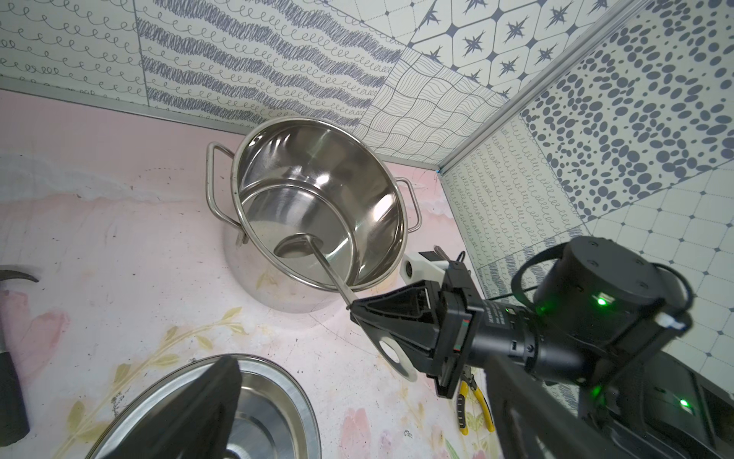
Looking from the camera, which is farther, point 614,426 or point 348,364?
point 348,364

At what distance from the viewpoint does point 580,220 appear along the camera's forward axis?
0.596 metres

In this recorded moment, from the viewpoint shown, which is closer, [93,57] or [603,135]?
[93,57]

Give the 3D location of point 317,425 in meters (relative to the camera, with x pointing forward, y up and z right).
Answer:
(0.382, -0.281, -0.067)

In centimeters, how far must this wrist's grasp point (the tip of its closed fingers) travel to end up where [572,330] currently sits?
18.3

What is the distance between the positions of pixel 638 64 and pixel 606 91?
0.058 meters

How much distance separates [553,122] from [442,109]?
0.277 m

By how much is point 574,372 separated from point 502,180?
2.102 feet

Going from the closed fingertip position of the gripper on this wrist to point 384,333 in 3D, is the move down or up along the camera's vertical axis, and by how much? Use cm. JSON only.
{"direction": "down", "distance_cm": 4.0}

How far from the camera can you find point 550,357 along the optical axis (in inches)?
8.22

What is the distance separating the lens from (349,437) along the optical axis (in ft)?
1.308

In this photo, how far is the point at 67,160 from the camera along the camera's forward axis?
1.211ft

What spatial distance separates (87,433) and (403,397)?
0.424m

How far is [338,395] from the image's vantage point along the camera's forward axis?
416 mm

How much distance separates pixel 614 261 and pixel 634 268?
11 mm

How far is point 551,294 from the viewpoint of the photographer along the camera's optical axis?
20.0 centimetres

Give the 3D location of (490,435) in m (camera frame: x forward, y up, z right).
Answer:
(0.526, -0.406, 0.262)

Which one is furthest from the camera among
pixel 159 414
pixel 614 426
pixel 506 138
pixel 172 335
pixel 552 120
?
pixel 506 138

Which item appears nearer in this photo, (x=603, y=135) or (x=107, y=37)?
(x=107, y=37)

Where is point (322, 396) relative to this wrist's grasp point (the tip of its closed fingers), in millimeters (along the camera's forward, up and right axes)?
(309, -204, -63)

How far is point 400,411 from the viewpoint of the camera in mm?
454

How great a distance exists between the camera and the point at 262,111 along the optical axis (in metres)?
0.545

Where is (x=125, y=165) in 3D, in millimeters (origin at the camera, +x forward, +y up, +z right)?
(404, 86, -372)

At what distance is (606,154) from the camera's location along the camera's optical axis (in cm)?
56.2

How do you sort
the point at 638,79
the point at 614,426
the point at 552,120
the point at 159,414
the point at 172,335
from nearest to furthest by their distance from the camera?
the point at 159,414 < the point at 614,426 < the point at 172,335 < the point at 638,79 < the point at 552,120

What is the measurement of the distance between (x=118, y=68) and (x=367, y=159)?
1.399ft

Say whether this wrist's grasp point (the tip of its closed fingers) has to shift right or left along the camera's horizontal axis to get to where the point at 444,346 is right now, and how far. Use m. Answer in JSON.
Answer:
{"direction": "right", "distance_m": 0.067}
